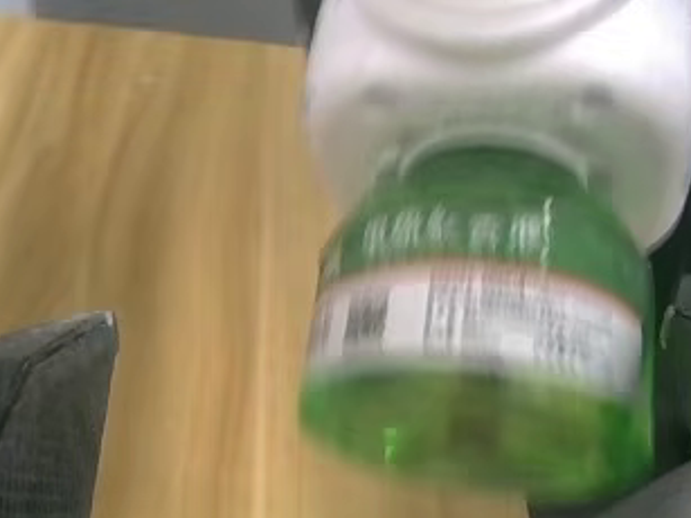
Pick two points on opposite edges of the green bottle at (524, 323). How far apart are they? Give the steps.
Physical size ≈ 3.7 cm
Edges: (319, 293), (653, 343)
Size in pixels = sqrt((653 - 319)^2 + (343 - 293)^2) = 338 px
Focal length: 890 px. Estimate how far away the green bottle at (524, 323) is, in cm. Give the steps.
Distance from the camera = focal length * physical size / size in pixels = 890 * 3.7 / 338 = 9.7 cm
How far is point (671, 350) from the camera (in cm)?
10.1
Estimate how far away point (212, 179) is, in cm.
42.7
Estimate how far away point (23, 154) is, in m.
0.420
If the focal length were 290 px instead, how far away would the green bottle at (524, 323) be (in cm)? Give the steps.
Distance from the camera = focal length * physical size / size in pixels = 290 * 3.7 / 338 = 3.2 cm
